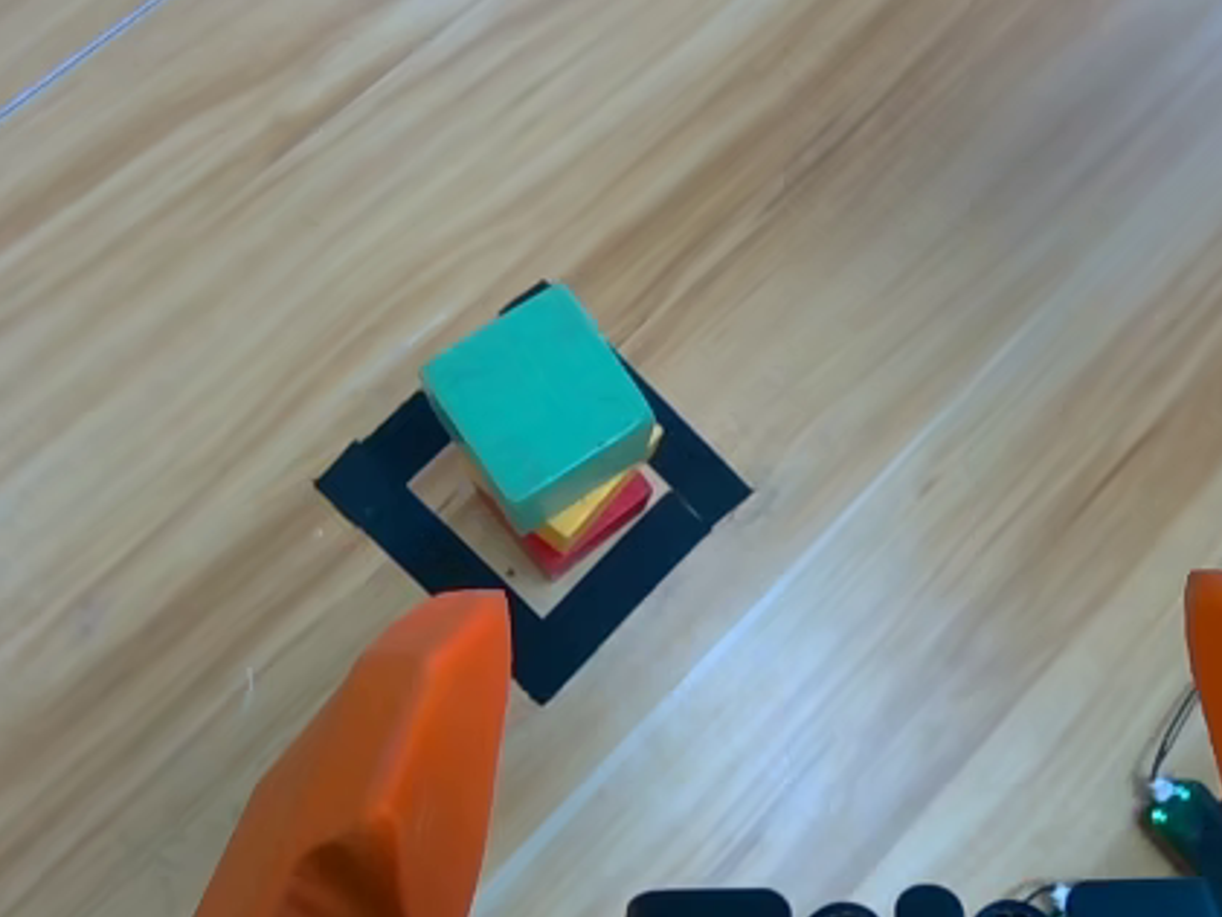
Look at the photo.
The true width of the teal-green cube is 4.5 centimetres.
The estimated depth of the teal-green cube from the camera is 28.8 centimetres.
